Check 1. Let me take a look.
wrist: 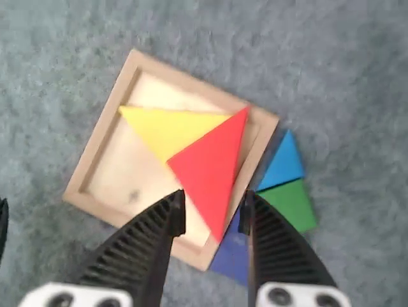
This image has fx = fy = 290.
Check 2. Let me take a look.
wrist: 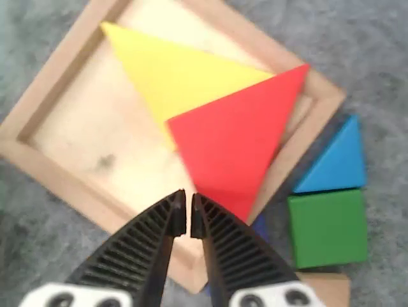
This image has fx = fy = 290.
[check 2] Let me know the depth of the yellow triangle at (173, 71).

14.6cm

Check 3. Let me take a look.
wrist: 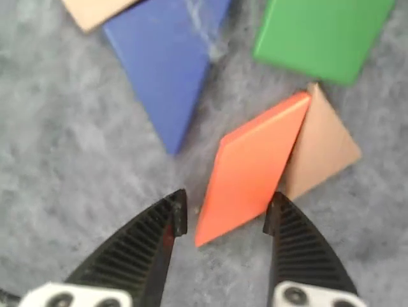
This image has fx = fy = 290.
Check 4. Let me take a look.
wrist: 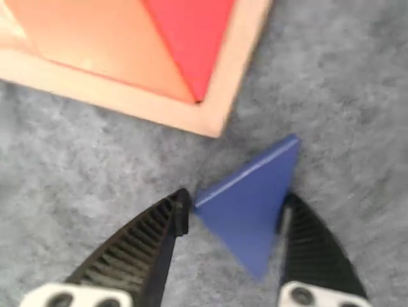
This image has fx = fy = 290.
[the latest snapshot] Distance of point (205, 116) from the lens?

10.0cm

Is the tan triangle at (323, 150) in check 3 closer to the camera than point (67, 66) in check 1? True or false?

True

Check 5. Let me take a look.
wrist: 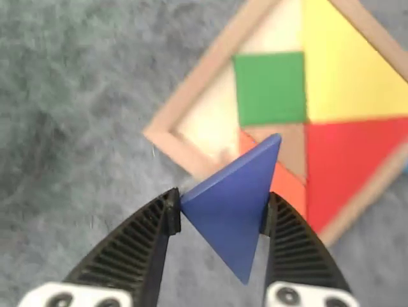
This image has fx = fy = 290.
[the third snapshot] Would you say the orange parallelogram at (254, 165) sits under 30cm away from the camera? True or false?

True

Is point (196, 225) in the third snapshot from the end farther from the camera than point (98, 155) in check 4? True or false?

True

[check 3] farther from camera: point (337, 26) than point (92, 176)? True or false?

False

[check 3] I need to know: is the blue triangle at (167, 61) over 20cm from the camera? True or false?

False

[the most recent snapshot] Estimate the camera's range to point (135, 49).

15.5cm

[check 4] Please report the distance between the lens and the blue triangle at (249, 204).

11.5cm

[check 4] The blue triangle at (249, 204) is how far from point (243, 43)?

6.1cm

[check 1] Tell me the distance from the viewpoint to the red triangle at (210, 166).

21.6cm

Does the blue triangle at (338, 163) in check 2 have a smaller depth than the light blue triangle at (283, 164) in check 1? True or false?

True

